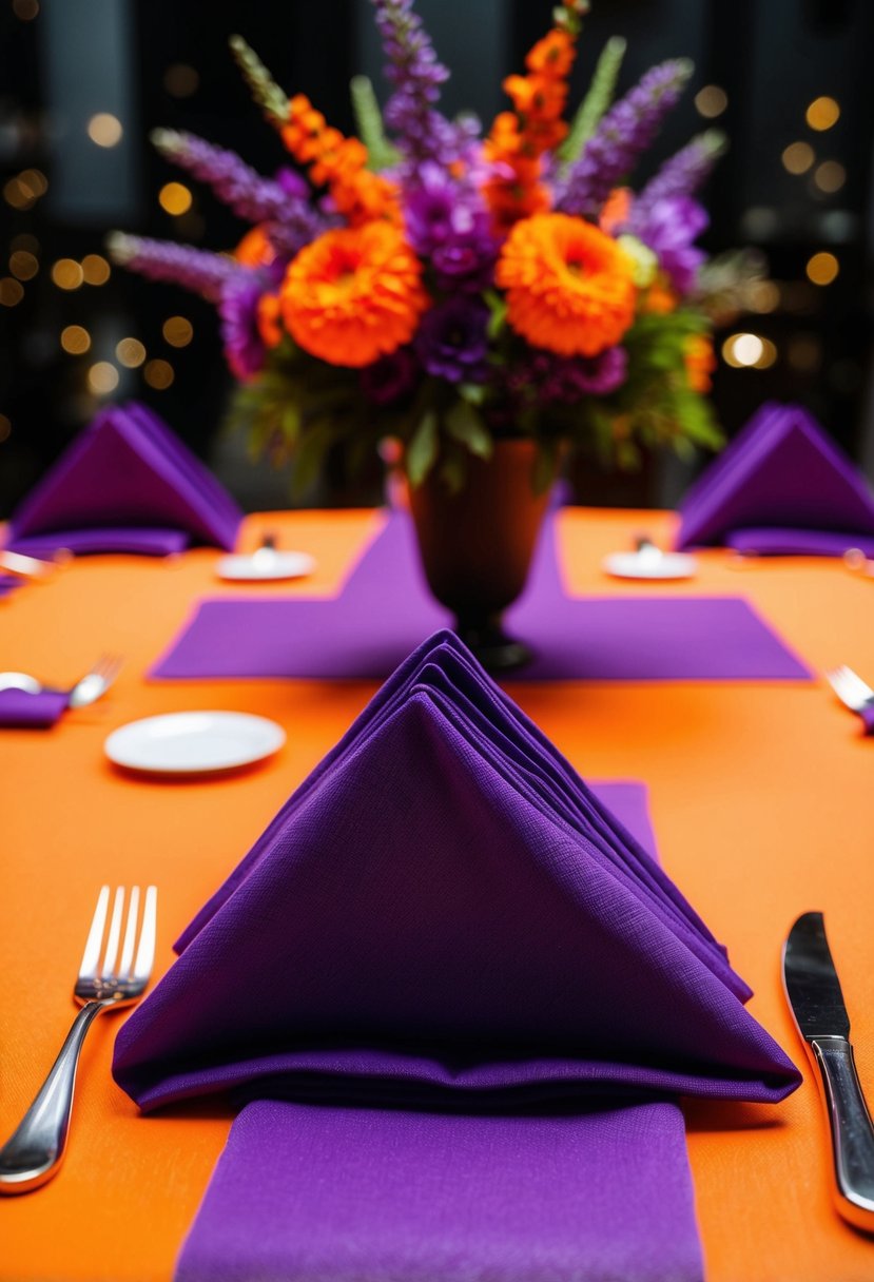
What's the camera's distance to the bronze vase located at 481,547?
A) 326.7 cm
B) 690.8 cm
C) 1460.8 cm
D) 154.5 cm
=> D
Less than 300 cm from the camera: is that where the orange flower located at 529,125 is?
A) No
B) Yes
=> B
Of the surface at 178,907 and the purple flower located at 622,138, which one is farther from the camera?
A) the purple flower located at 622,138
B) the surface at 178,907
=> A
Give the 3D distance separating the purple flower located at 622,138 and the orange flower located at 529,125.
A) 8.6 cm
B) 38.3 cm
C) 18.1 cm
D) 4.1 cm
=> A
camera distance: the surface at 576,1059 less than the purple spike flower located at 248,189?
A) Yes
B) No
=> A
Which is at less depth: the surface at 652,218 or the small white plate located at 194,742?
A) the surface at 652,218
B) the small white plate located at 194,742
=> B
